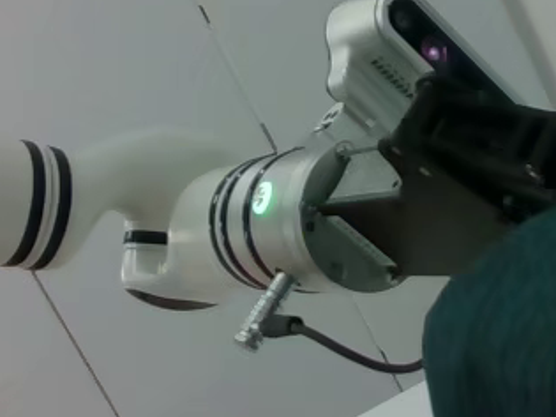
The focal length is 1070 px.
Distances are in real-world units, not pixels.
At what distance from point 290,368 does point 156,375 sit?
0.171 metres

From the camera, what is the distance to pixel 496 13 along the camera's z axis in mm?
1386

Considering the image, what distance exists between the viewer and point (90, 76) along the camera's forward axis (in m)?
1.416

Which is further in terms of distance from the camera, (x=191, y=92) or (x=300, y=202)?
(x=191, y=92)

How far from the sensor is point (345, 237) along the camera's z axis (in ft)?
1.257

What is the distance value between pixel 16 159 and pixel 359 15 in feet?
0.520

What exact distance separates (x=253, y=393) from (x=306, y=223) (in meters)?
1.023

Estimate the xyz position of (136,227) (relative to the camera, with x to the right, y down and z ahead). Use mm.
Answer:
(-63, 8, 487)

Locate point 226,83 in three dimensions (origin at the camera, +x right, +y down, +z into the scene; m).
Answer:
(-0.066, -0.162, 1.410)

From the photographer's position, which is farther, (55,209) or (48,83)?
(48,83)

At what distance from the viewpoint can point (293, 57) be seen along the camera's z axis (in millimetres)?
1405

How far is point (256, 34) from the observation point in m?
1.405

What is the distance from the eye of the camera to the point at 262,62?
4.618 feet

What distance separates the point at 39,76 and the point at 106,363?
0.377 m

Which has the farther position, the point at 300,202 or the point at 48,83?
the point at 48,83

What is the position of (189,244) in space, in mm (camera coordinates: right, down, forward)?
(-37, 15, 455)

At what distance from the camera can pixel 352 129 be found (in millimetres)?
419

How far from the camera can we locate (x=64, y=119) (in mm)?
1420

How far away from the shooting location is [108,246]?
1.342m

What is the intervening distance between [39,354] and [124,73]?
37.5 centimetres

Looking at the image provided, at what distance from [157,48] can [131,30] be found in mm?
40
